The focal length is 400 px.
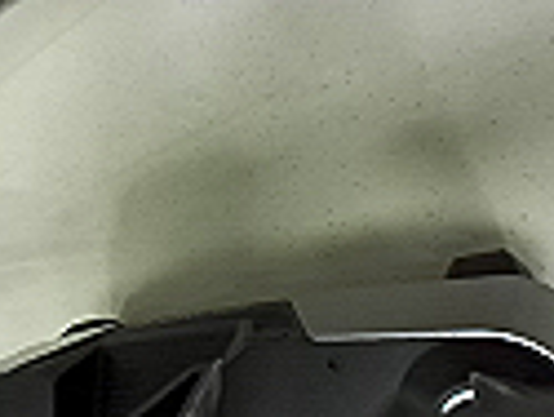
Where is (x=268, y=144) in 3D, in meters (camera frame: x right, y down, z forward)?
(-0.013, -0.097, 0.604)

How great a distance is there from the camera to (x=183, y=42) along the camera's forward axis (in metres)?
0.687

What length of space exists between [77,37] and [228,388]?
0.794 metres

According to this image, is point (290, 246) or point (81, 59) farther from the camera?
point (81, 59)

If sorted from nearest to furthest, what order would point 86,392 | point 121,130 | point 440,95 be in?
point 86,392 → point 440,95 → point 121,130

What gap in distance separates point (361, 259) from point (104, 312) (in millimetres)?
492

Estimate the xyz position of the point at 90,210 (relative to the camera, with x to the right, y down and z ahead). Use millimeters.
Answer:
(-350, 4, 768)

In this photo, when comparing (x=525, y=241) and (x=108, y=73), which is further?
(x=108, y=73)

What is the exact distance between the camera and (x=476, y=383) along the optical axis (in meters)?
0.105

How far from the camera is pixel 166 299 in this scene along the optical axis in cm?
67.3

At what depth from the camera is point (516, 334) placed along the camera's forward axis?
0.683 ft

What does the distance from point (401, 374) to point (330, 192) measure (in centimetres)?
34.5

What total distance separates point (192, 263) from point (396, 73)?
41.8cm

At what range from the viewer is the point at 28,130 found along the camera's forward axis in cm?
86.5

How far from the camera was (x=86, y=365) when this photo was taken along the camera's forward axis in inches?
16.17

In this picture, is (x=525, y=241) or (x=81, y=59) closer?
(x=525, y=241)

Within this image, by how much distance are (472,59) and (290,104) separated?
24.6cm

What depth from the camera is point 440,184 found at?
19.27 inches

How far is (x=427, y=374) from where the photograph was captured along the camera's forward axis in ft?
0.719

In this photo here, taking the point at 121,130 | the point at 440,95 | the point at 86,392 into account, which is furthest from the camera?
the point at 121,130

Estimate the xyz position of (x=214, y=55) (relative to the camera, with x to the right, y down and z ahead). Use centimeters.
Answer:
(-10.0, -25.0, 65.6)

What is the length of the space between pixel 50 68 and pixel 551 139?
90.0 centimetres

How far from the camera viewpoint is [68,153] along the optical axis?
2.639 feet
